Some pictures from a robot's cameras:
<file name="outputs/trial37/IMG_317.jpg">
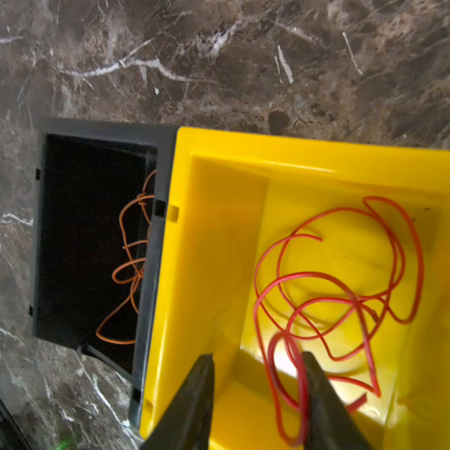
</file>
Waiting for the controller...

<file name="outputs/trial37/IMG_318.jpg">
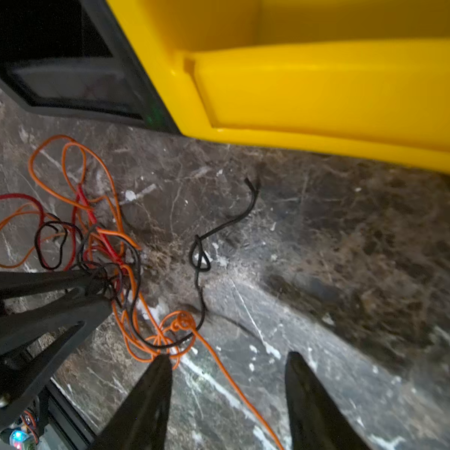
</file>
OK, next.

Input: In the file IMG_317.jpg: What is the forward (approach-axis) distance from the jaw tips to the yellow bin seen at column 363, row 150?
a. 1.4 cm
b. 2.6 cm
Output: a. 1.4 cm
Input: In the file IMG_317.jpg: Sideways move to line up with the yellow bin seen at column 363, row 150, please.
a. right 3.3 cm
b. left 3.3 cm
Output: a. right 3.3 cm
